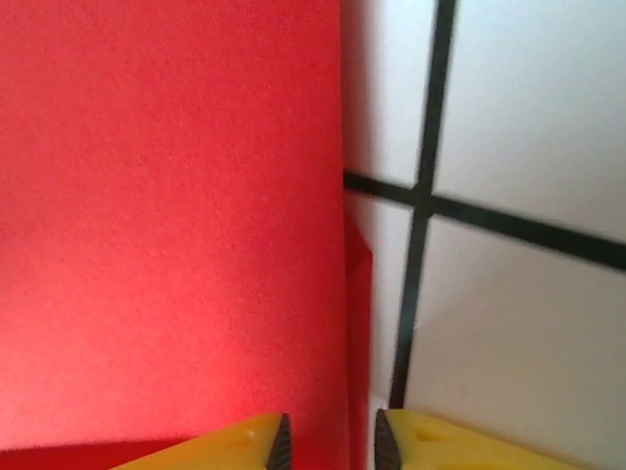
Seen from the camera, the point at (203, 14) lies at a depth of eight centimetres.
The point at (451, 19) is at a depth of seven centimetres.
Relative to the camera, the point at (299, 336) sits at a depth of nine centimetres.
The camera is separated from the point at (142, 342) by ten centimetres.
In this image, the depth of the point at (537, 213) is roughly seven centimetres.
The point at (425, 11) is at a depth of eight centimetres.
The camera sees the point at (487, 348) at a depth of eight centimetres.
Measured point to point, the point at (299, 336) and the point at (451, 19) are six centimetres apart.
